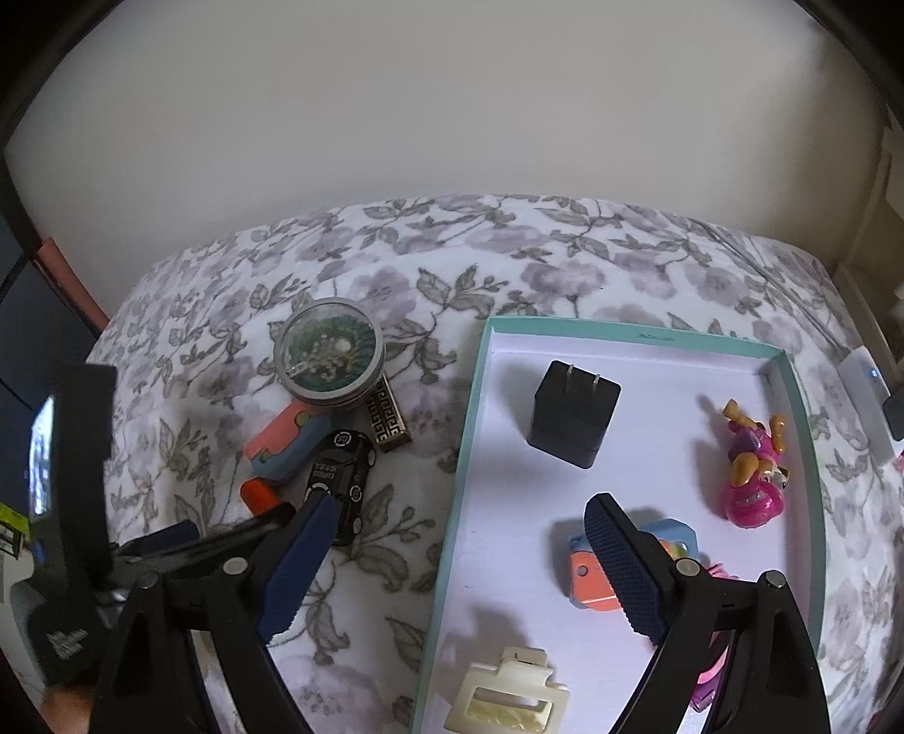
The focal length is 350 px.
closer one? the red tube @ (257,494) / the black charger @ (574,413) The black charger
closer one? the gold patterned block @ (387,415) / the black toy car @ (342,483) The black toy car
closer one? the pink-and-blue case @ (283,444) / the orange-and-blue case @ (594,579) The orange-and-blue case
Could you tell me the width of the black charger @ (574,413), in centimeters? 3.7 centimeters
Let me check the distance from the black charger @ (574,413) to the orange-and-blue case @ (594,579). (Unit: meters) 0.080 meters
